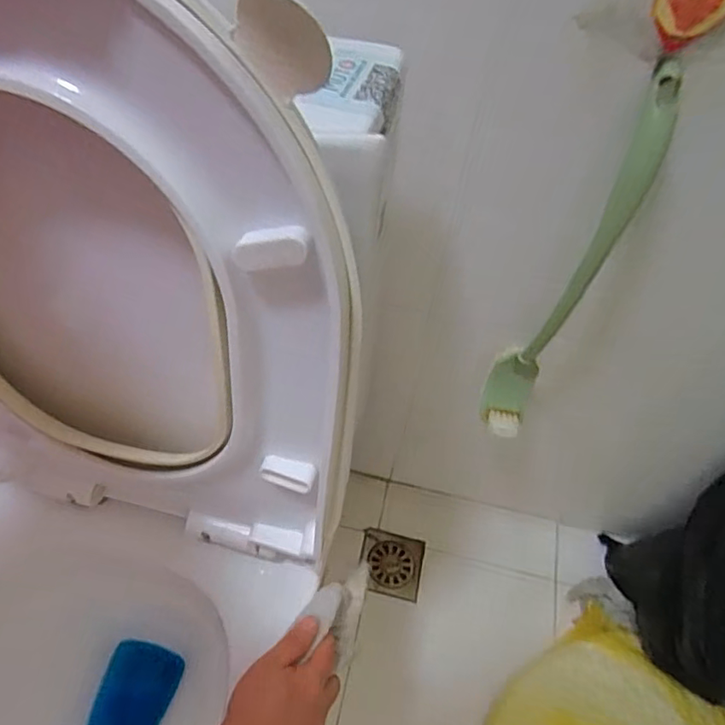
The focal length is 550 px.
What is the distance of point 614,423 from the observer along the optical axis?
0.724 metres

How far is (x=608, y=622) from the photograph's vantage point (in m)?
0.851

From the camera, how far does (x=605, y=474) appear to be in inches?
32.04

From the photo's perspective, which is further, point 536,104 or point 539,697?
point 539,697

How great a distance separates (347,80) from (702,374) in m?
0.520

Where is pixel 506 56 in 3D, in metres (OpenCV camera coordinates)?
(0.106, -0.228, 0.428)

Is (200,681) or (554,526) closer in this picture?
(200,681)

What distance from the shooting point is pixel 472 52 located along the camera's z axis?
43.4 cm

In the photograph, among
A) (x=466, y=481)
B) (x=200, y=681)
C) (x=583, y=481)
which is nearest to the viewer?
(x=200, y=681)

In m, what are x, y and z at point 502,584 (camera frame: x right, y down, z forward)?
(0.223, 0.358, 0.887)

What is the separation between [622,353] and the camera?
64.5 centimetres

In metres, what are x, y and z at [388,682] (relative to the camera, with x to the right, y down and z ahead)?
(0.037, 0.468, 0.786)

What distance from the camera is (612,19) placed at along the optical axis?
1.240 ft

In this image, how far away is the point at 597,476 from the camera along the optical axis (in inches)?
32.45

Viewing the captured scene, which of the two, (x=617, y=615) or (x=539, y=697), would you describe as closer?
(x=539, y=697)

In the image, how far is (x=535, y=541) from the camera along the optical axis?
95.2 centimetres

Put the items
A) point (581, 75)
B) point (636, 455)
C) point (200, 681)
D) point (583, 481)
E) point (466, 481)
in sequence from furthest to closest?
1. point (466, 481)
2. point (583, 481)
3. point (636, 455)
4. point (200, 681)
5. point (581, 75)

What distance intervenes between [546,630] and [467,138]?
69.9 centimetres

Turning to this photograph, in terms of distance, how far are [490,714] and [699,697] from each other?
28.7 cm

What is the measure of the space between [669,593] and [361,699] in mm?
445

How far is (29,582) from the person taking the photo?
524mm

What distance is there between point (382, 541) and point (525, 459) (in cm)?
27.8

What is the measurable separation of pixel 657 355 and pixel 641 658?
46.9 cm
